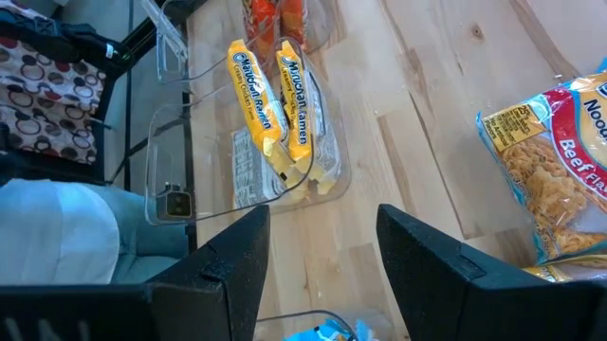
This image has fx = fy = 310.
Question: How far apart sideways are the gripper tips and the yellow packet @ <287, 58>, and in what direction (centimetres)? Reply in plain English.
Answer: It's 2.4 cm left.

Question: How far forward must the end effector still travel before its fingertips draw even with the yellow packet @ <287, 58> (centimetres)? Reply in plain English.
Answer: Around 23.5 cm to go.

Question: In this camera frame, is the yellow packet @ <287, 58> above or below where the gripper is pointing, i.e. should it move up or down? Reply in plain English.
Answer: I'd say up.

